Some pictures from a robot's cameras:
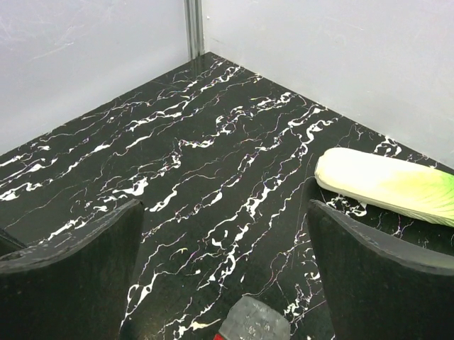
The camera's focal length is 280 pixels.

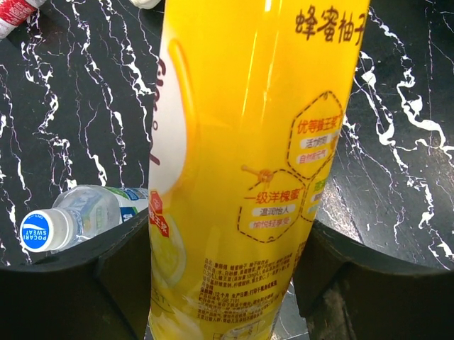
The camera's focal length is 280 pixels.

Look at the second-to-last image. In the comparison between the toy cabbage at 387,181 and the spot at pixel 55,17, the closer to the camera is the toy cabbage at 387,181.
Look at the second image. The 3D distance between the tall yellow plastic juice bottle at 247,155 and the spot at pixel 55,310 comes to 55 millimetres.
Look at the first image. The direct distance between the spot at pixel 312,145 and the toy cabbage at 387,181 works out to 164 millimetres.
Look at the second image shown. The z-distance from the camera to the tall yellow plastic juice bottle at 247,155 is 70 millimetres.
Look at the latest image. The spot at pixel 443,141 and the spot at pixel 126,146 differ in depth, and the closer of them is the spot at pixel 443,141.
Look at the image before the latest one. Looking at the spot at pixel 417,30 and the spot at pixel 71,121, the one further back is the spot at pixel 71,121.
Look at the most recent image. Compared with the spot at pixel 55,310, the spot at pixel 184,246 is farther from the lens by 28 millimetres.
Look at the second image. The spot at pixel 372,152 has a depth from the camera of 329 millimetres.
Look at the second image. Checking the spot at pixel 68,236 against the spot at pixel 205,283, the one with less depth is the spot at pixel 205,283.
